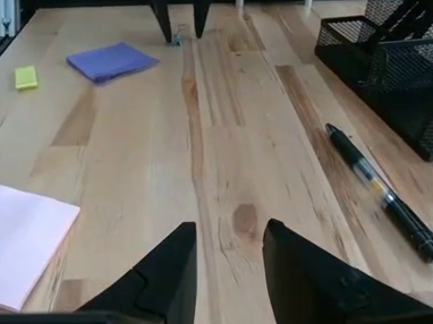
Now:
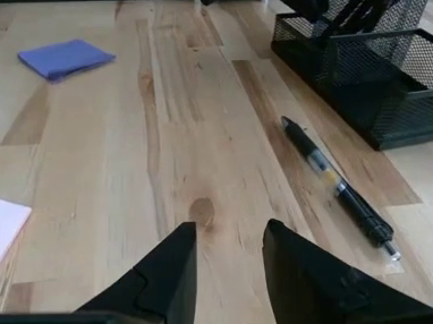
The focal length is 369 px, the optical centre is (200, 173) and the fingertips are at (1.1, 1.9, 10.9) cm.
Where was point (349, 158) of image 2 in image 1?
[397, 168]
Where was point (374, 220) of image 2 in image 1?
[424, 234]
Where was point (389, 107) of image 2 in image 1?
out of view
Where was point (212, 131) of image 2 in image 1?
[255, 137]
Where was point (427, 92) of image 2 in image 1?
out of view
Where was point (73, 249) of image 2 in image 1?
[119, 249]
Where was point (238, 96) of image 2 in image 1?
[281, 102]
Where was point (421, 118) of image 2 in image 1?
out of view
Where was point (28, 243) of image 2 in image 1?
[78, 241]
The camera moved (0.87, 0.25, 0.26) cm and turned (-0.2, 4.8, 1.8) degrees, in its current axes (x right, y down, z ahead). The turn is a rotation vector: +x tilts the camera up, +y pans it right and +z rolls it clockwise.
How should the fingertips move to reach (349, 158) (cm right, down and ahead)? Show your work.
In image 1: (397, 168)
Lens distortion: small
Without the rotation = (397, 168) rotated by (0.2, -4.8, -1.8) degrees = (359, 161)
Shift in x = 359 − 349 = 10 px
Pixels from centre = 359 − 200 = 159 px
Depth = (focal length × move right − pixels from centre × move ahead) ÷ shift = (369 × 0.87 − 159 × 0.26) ÷ 10 = (321.03 − 41.34) ÷ 10 = 279.69 ÷ 10 = 28.0 cm
Right of the camera = (x − centre x) × depth ÷ focal length = (349 − 200) × 28.0 ÷ 369 = 11.3 cm
Down from the camera = (y − centre y) × depth ÷ focal length = (158 − 173) × 28.0 ÷ 369 = -1.1 cm
Offset = (right, down, depth) − fingertips = (11.3, -1.1, 28.0) − (1.1, 1.9, 10.9) = (10.2, -3.0, 17.1) cm
If I closed now, would that point be between the fingertips? no
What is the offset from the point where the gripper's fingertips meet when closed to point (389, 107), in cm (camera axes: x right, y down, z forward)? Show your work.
In image 1: out of view, so can't triangulate
Depth ≈ 27.2 cm
Right of the camera ≈ 14.0 cm
Down from the camera ≈ -5.0 cm
Offset = (right, down, depth) − fingertips = (14.0, -5.0, 27.2) − (1.1, 1.9, 10.9) = (12.9, -6.9, 16.3) cm
If I closed now, would that point be between the fingertips? no
